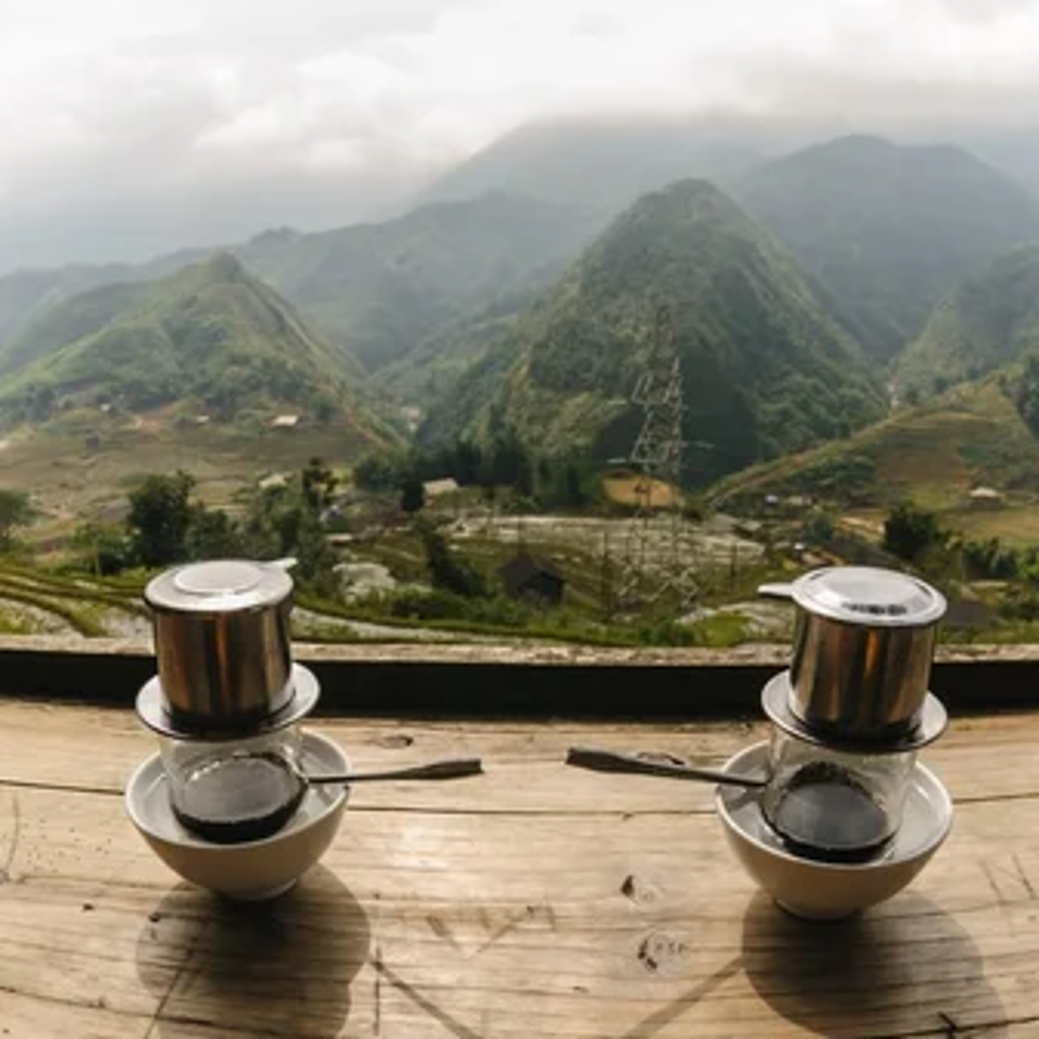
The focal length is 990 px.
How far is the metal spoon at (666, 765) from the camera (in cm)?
98.0
